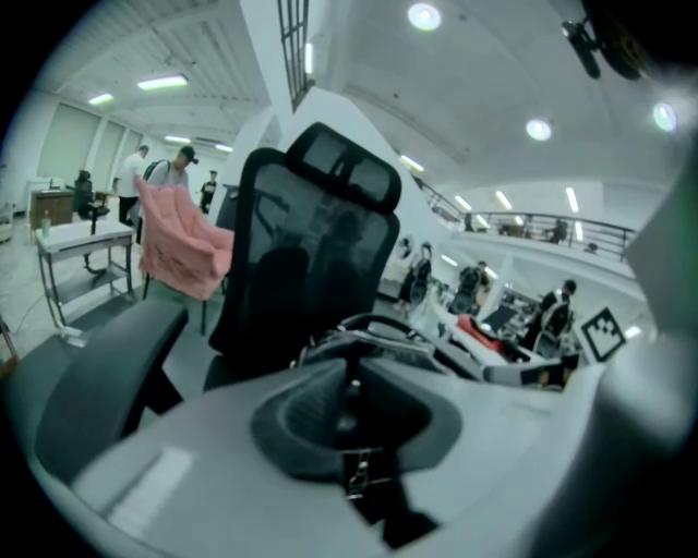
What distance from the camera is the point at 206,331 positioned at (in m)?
0.912

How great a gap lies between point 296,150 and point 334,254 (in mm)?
287

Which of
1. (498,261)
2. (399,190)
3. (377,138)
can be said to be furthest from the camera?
(498,261)

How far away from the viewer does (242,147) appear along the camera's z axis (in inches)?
62.42

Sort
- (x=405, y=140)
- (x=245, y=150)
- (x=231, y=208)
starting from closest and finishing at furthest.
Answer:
(x=231, y=208)
(x=245, y=150)
(x=405, y=140)

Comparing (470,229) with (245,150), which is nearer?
(245,150)

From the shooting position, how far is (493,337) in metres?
0.486

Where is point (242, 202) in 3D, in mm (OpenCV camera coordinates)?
(-245, -174, 317)

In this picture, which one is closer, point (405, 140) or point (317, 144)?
point (317, 144)

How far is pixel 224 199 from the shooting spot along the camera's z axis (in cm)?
135.8

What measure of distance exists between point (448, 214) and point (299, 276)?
575.7 cm

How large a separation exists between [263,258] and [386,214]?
1.327 feet

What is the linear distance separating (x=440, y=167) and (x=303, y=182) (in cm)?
602.0

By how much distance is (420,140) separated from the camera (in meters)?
3.975

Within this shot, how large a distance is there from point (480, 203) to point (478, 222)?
27.25 inches

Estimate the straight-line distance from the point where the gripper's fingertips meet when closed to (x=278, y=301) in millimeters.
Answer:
337

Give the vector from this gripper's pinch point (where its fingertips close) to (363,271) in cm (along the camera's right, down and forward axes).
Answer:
(3.5, -7.4, 40.5)

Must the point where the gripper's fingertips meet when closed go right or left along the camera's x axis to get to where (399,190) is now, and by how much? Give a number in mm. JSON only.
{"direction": "right", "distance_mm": 145}

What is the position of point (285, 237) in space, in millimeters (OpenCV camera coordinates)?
(-159, -102, 382)

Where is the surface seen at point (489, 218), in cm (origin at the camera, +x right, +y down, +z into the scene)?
(432.4, -186.8, 406.0)

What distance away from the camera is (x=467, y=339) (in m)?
0.465

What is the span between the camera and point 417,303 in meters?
2.861

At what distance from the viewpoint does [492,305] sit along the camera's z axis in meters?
3.165

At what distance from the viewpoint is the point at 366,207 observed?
49.6 cm

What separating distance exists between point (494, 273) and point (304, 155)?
5.474m

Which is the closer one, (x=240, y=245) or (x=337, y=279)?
(x=240, y=245)

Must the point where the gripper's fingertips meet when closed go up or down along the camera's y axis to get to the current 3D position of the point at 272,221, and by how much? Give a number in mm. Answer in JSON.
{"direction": "up", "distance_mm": 189}
